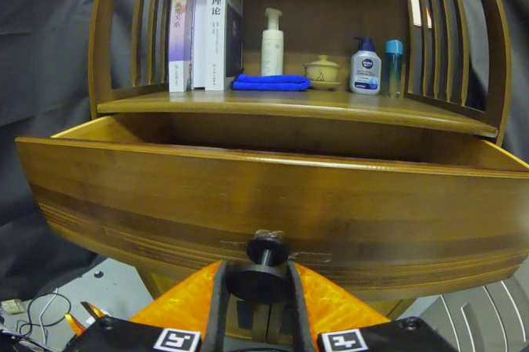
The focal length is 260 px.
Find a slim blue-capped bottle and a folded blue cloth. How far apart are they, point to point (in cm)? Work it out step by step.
Slim blue-capped bottle: at (394, 68), depth ≈ 44.1 cm
Folded blue cloth: at (271, 82), depth ≈ 42.6 cm
Offset in the image plane ≈ 26.4 cm
Depth offset = 44.1 - 42.6 = 1.5 cm
Straight-line distance = √(offset in the image plane² + depth offset²) = √(26.4² + 1.5²) = 26.4 cm
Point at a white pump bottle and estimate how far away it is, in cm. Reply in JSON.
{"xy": [271, 42], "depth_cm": 45.0}
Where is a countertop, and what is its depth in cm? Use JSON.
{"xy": [296, 102], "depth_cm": 27.4}
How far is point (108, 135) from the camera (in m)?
0.296
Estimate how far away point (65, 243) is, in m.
0.752
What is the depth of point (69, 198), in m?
0.182
